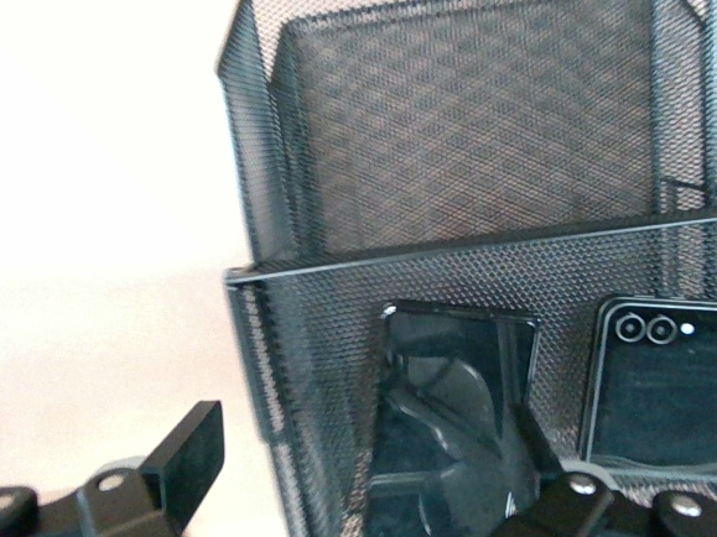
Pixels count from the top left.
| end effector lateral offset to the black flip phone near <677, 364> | Right: 13.4 cm. |
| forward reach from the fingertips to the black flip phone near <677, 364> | 4.5 cm. |
